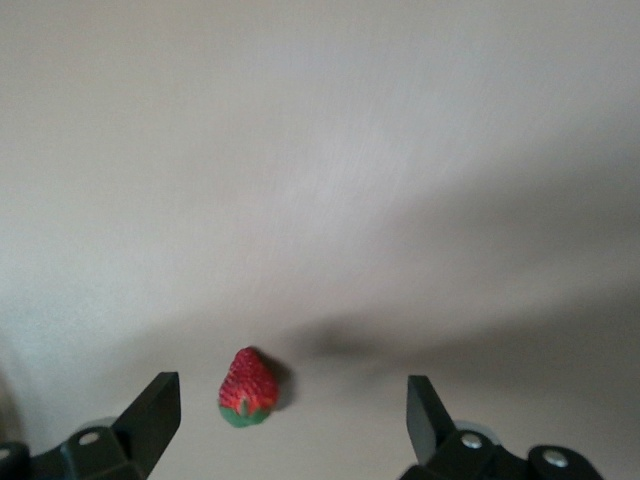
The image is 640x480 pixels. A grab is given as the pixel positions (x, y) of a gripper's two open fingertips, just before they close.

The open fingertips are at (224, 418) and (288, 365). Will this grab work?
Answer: Yes

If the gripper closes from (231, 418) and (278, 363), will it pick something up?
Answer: Yes

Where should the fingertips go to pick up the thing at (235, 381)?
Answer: [[212, 360], [286, 428]]

